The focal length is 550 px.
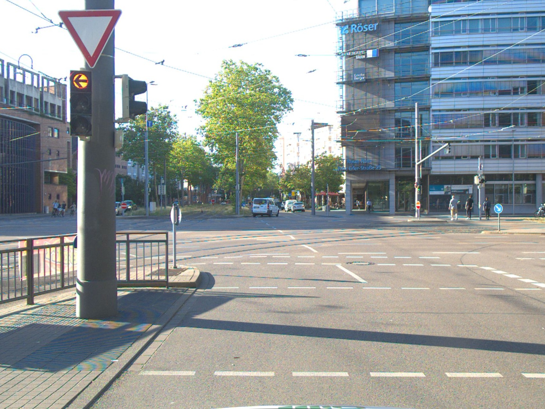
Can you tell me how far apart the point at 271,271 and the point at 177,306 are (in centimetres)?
439

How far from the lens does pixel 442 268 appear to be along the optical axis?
513 inches

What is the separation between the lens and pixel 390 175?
205 feet

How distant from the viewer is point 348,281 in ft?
35.7

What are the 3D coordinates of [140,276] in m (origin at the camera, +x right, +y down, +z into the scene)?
(-2.57, 1.33, 10.79)

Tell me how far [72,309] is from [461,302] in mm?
5882

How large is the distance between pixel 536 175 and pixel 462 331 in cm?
5848

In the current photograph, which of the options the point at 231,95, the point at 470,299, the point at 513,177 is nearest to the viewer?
the point at 470,299

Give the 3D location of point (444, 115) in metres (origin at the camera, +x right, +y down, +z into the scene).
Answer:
(18.86, -9.33, 59.65)

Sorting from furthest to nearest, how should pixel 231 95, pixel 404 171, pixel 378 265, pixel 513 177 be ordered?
1. pixel 231 95
2. pixel 404 171
3. pixel 513 177
4. pixel 378 265

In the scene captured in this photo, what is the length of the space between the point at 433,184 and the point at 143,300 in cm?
5730

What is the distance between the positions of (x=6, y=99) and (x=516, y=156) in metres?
67.2

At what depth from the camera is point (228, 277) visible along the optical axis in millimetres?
11425

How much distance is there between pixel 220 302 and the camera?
28.2ft

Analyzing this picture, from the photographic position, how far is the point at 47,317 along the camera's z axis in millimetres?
7525

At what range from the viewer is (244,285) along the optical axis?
34.2 ft

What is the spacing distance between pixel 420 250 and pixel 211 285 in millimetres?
9141

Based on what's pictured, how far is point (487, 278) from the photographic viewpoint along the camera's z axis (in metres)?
11.3

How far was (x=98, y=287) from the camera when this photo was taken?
7.41 metres

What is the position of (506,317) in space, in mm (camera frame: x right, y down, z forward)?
(3201, 1477, 7422)

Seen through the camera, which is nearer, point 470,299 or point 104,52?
point 104,52

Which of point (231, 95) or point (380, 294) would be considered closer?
point (380, 294)

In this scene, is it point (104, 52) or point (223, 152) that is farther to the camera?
point (223, 152)
